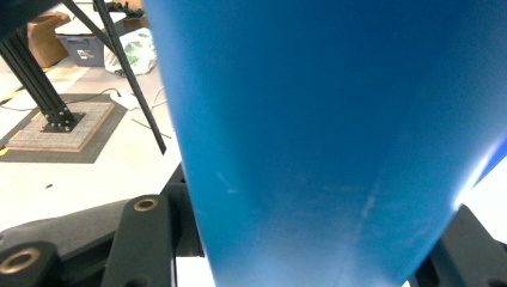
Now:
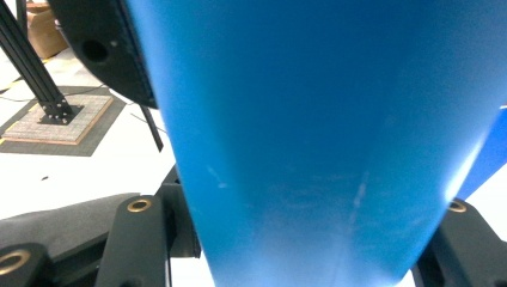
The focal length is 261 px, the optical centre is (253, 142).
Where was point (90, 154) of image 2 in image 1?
[93, 161]
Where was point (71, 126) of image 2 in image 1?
[73, 133]
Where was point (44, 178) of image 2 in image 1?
[48, 186]
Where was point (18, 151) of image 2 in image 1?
[22, 160]
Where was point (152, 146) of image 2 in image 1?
[155, 150]
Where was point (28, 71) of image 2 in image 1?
[29, 80]
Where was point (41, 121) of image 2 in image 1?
[44, 129]
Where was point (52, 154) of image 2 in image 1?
[55, 162]
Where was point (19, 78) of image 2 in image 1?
[21, 87]
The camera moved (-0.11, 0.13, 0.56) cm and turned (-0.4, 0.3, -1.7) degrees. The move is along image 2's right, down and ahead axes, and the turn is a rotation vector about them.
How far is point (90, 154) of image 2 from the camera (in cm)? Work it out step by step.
In image 1: (93, 161)
Lens distortion: small
Corrected for the turn = (93, 161) rotated by (0.4, -0.3, 1.7) degrees = (91, 154)
Shift in x = 91 - 90 = 1 px, too small to triangulate
Estimated depth: about 129.6 cm
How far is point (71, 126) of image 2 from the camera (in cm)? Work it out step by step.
In image 1: (73, 133)
Lens distortion: small
Corrected for the turn = (73, 133) rotated by (0.4, -0.3, 1.7) degrees = (71, 126)
Shift in x = 71 - 71 = 0 px, too small to triangulate
Estimated depth: about 143.5 cm
